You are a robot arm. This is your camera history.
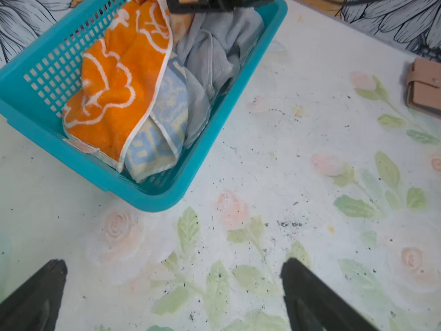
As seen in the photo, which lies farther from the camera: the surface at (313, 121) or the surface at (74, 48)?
the surface at (313, 121)

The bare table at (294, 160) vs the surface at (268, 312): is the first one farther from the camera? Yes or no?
yes

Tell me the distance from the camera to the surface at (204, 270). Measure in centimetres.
about 28.4 centimeters

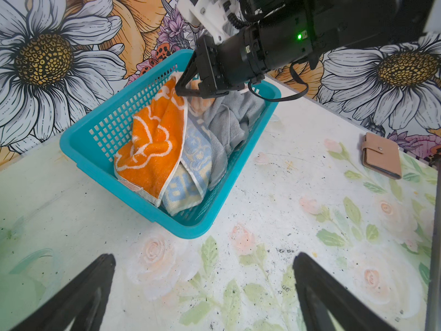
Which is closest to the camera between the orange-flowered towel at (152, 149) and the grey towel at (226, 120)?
the orange-flowered towel

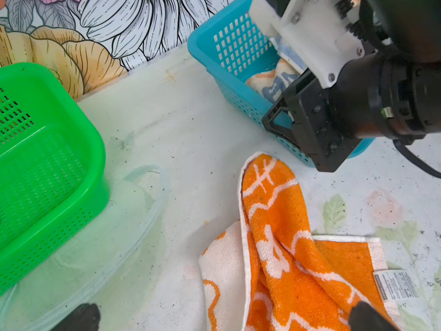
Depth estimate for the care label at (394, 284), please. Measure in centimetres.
about 28.8 centimeters

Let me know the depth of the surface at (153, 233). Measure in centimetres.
about 34.9 centimeters

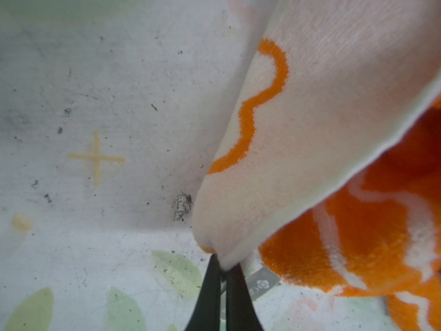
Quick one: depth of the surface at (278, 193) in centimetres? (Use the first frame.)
about 34.1 centimeters

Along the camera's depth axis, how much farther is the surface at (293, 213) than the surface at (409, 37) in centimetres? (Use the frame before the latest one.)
about 15.7 centimeters

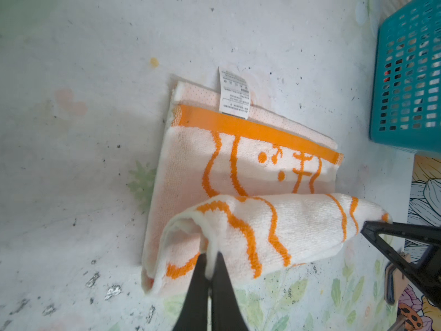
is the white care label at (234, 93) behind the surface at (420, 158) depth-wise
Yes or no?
no

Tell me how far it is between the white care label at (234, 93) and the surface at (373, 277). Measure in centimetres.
about 46.0 centimeters

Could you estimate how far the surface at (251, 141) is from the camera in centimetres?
about 17.3 centimeters

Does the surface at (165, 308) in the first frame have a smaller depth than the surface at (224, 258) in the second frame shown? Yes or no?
yes

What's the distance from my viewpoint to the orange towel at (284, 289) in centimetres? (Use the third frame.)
about 24.6 centimeters

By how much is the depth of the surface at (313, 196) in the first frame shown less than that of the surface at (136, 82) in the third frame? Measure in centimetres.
13.2 centimeters

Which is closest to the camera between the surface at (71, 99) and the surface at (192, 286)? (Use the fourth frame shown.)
the surface at (71, 99)

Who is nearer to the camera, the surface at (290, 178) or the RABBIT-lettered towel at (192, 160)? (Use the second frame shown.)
the RABBIT-lettered towel at (192, 160)

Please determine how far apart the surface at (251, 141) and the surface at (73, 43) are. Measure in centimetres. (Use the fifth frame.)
about 14.2 centimeters

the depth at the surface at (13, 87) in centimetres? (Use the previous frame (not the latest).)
about 10.8 centimeters

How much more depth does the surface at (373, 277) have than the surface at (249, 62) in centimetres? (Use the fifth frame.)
about 21.9 centimeters

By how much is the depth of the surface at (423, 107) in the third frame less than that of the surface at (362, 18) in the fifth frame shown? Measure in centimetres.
14.7 centimeters

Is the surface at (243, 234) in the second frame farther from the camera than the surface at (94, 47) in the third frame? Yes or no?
no

